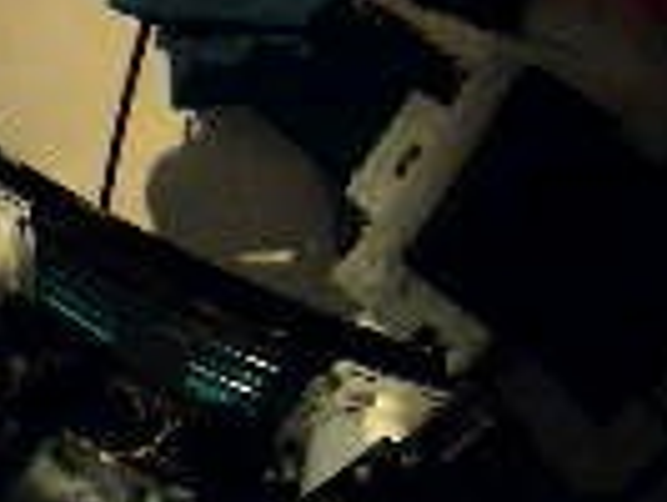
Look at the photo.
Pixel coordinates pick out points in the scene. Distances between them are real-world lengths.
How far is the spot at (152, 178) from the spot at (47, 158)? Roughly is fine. 11 cm
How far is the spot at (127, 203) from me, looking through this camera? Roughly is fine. 27 cm
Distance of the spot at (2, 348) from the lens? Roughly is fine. 42 cm
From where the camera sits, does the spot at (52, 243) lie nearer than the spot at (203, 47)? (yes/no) No
